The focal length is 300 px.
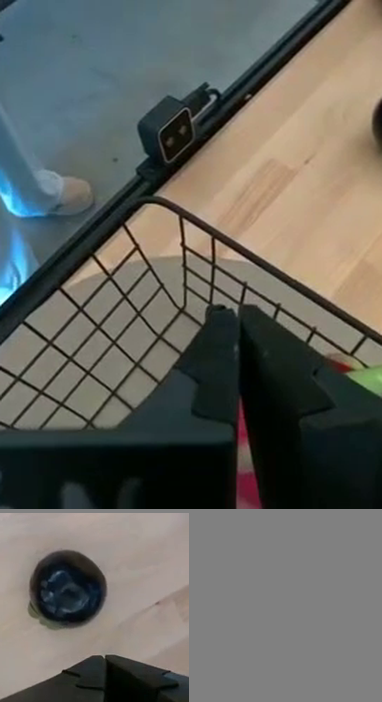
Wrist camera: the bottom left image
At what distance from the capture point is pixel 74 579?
0.227 metres

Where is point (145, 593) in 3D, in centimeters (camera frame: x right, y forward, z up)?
(4.8, 29.7, 1.3)

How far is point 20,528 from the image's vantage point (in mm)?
261

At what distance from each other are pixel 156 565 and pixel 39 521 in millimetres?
116

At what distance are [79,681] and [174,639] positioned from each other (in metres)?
0.257

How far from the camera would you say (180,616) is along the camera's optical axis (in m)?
0.309

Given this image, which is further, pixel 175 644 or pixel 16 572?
pixel 175 644

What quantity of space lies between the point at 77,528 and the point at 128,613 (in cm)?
9.4

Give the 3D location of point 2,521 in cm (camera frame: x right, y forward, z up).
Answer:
(-7.9, 25.7, 7.3)

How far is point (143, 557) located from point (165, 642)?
0.089 m

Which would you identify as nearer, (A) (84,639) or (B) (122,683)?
(B) (122,683)

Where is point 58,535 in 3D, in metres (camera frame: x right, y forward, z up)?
(-0.032, 0.269, 0.064)

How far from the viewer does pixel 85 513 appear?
0.888ft

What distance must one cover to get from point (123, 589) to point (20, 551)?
0.101 meters

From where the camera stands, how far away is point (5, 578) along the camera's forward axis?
26.6 cm

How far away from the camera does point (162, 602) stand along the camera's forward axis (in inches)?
11.90

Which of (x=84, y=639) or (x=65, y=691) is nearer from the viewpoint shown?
(x=65, y=691)

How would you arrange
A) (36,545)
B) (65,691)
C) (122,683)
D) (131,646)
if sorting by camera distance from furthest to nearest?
(131,646) > (36,545) > (122,683) > (65,691)

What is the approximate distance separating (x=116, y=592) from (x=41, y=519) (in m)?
0.095

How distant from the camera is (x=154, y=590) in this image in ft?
0.978

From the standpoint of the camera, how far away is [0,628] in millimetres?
273

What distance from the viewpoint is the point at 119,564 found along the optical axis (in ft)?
0.937

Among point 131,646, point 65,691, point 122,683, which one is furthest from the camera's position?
point 131,646
